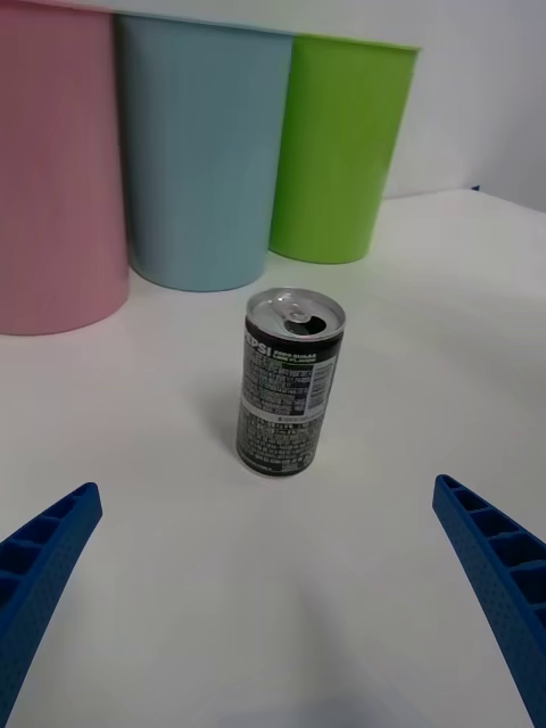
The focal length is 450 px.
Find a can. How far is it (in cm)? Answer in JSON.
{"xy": [287, 381], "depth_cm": 22.5}
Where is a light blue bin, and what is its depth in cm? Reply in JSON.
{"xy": [200, 158], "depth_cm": 37.7}
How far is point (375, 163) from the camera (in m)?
0.485
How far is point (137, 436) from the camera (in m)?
0.289
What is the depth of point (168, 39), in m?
0.324
